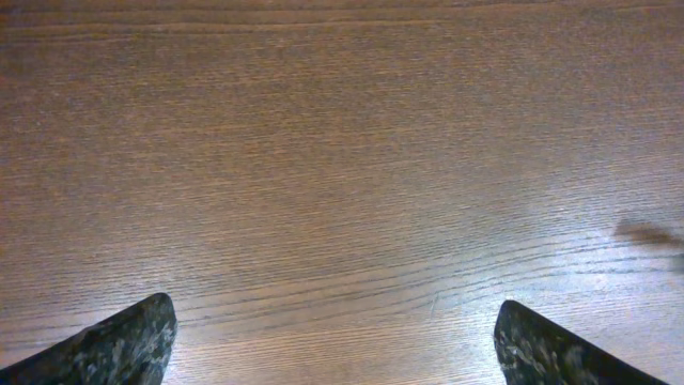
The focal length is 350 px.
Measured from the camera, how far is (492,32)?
7.07 inches

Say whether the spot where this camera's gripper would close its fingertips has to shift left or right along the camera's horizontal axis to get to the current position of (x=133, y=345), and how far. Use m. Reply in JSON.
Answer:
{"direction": "left", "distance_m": 0.045}

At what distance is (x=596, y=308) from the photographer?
23.6 centimetres

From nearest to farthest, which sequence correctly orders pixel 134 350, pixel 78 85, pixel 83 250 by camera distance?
pixel 134 350, pixel 78 85, pixel 83 250

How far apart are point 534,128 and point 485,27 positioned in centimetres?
6.3

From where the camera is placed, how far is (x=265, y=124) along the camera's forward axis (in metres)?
0.18

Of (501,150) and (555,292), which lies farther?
(555,292)

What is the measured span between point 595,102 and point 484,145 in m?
0.07

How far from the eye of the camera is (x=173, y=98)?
0.17 metres

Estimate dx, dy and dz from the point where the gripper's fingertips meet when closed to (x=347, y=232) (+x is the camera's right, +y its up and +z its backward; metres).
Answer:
(0.004, 0.011, -0.107)

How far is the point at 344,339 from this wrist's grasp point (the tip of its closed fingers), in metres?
0.14

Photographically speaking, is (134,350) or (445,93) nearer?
(134,350)

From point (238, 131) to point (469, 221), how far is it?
0.14m

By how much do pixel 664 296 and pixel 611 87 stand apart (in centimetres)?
15.6

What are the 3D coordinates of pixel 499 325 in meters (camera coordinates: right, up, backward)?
(0.043, -0.037, -0.095)

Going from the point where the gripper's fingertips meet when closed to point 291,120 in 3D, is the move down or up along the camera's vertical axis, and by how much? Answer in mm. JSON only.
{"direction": "up", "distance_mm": 72}

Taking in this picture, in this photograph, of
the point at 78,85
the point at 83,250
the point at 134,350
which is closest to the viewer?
the point at 134,350

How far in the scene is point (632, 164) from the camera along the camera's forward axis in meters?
0.21

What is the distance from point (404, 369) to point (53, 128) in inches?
9.76

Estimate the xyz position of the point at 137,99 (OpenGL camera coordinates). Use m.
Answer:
(-0.103, 0.047, -0.172)

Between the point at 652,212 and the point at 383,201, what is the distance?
0.18 m

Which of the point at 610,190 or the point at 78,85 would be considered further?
the point at 610,190

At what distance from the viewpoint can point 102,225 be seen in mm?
187

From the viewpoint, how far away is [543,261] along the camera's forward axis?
0.22 meters

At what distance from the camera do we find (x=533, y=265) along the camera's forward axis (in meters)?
0.22

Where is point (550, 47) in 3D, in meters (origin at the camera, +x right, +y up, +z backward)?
(0.112, 0.078, -0.184)

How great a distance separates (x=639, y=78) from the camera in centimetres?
19.4
